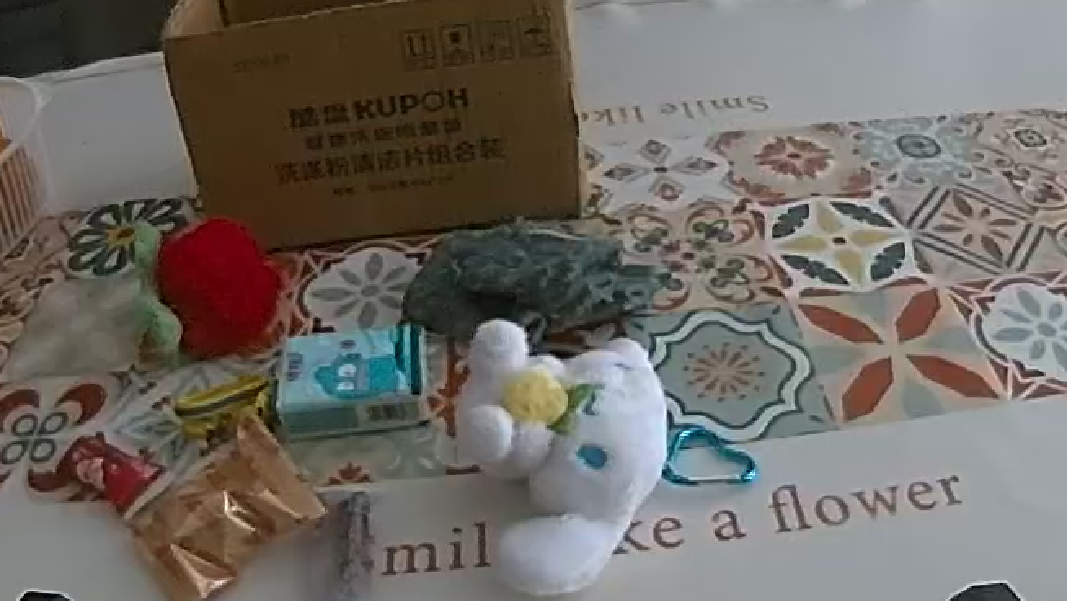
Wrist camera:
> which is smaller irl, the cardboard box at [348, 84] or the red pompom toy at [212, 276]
the red pompom toy
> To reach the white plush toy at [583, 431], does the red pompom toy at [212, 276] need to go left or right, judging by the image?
right
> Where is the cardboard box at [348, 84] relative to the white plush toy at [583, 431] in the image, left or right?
left
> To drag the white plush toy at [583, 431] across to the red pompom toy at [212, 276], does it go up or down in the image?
up
